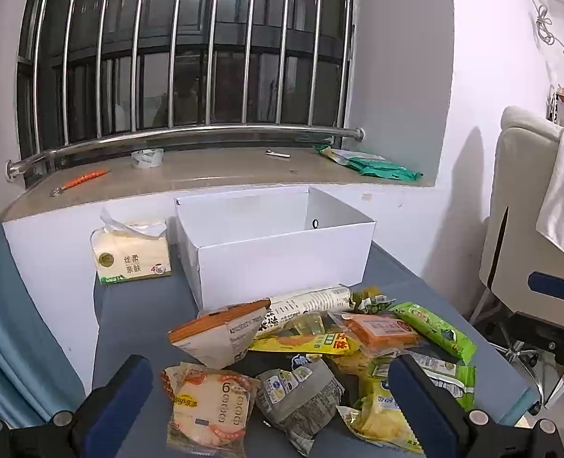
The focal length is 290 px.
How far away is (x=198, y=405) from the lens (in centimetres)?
22.1

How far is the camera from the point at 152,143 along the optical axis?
958mm

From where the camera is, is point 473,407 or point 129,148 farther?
point 129,148

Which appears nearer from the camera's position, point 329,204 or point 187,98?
point 329,204

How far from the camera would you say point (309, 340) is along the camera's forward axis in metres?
0.294

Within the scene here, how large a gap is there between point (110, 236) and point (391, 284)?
506mm

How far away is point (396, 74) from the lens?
87.7cm

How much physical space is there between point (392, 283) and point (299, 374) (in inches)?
12.78

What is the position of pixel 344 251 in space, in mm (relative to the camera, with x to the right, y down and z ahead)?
(97, 33, 441)

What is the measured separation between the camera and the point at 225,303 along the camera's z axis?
372 millimetres

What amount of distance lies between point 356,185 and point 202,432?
0.631 meters

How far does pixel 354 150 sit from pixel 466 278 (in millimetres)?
778

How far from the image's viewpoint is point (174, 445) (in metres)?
0.203

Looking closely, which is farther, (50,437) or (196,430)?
(196,430)

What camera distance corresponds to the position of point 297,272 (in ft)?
1.348

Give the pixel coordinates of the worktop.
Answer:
(148,324)

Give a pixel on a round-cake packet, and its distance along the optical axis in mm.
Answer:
[208, 412], 217 mm

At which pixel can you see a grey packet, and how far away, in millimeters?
[297, 398], 228 millimeters

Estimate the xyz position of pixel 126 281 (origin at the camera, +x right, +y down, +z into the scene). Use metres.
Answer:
(-0.270, 0.083, 0.441)

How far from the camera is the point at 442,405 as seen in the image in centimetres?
6.5
